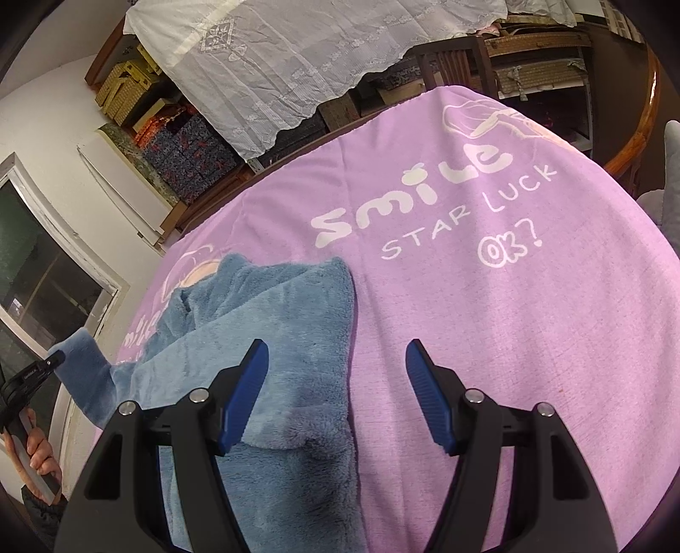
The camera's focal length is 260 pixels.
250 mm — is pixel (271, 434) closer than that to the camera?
Yes.

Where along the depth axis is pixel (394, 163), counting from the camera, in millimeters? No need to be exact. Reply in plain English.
Close to 317 mm.

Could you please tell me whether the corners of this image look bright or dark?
Dark at the corners

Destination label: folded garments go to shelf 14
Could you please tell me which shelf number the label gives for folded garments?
The label gives shelf 14 for folded garments.

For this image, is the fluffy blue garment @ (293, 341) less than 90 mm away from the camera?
No.

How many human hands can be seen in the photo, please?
One hand

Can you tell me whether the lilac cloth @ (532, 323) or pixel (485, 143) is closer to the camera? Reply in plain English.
It looks like the lilac cloth @ (532, 323) is nearer.

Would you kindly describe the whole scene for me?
A fluffy blue garment lies on a table covered with a lilac cloth printed with white lettering, and a hand at the left holds a black gripping tool by the garment's sleeve. Two black gripper jaws with blue pads reach in from the bottom of the view. Behind the table are a white lacy cloth, wooden furniture, stored items and a window.

